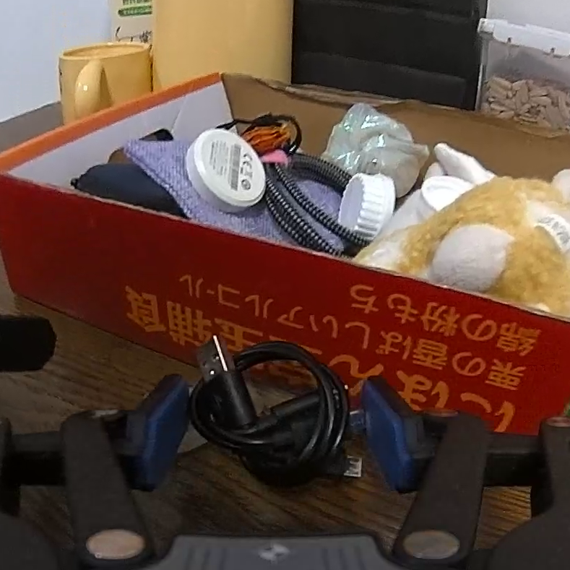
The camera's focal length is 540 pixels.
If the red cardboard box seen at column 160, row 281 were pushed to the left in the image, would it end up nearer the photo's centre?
no
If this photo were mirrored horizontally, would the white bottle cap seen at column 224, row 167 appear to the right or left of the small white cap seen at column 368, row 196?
right
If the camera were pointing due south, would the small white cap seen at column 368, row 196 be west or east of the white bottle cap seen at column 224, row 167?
west
